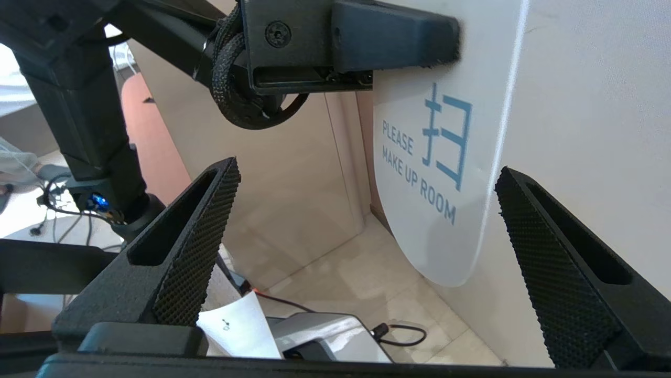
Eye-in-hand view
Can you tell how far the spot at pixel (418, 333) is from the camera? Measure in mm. 923 millimeters.
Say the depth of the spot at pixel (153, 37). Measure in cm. 27.9 centimeters.
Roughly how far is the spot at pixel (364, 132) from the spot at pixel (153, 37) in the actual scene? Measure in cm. 65.1 centimeters.
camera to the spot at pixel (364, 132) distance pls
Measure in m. 0.889 meters.
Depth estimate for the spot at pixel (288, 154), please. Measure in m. 0.767 meters.
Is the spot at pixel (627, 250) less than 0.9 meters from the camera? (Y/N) Y.
